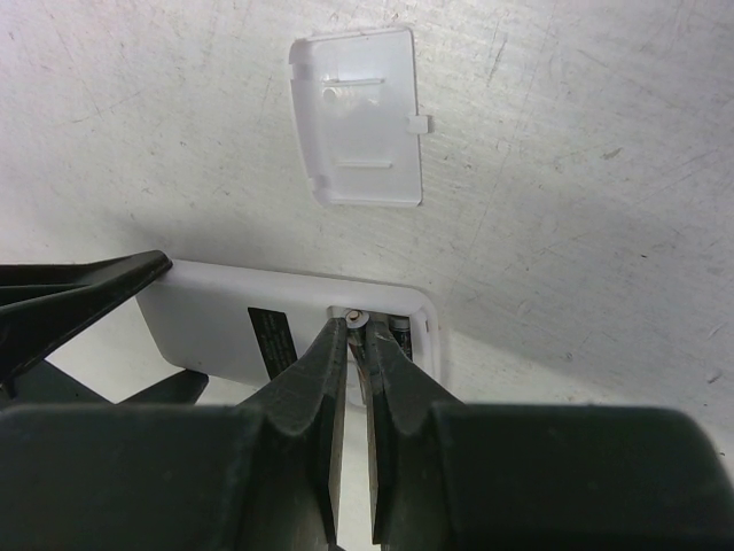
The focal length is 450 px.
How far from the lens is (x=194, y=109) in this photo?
15.5 centimetres

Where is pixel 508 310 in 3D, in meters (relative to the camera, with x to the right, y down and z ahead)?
(0.045, 0.012, 0.142)

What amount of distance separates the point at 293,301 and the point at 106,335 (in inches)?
6.67

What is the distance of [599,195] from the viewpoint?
11.4cm

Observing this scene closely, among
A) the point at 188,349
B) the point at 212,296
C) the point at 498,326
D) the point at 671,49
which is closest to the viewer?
the point at 671,49

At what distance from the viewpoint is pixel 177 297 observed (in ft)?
0.600

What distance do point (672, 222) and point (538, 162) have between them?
35 mm

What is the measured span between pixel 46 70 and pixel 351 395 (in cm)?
17.6

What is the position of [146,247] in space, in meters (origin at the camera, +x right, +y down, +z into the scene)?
(-0.100, -0.012, 0.206)

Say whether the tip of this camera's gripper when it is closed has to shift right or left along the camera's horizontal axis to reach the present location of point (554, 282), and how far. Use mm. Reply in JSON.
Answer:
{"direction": "right", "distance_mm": 58}

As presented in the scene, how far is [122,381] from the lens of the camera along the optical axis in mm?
289

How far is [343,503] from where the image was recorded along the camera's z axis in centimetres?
24.6

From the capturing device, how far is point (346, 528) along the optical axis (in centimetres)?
26.0

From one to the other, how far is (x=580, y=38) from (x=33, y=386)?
43.2 cm

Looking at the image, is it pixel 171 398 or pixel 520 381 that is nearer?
pixel 520 381

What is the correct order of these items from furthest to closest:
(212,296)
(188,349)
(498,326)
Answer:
(188,349) > (212,296) > (498,326)

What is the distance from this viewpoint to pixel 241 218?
172 mm

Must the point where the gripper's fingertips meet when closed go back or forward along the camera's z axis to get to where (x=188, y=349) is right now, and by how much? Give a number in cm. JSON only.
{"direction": "forward", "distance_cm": 4.8}

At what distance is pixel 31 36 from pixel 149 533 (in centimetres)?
21.0

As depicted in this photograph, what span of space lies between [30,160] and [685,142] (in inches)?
10.06

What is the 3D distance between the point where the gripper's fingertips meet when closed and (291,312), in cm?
2.7

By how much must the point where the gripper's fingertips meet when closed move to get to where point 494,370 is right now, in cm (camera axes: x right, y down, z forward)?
(4.8, 1.5, 0.8)

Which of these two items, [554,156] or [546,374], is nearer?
[554,156]

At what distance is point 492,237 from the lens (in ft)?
0.435

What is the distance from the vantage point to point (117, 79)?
0.534 ft

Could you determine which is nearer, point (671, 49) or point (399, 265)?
point (671, 49)

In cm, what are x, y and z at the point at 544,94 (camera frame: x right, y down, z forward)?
(4.3, -4.3, 10.8)
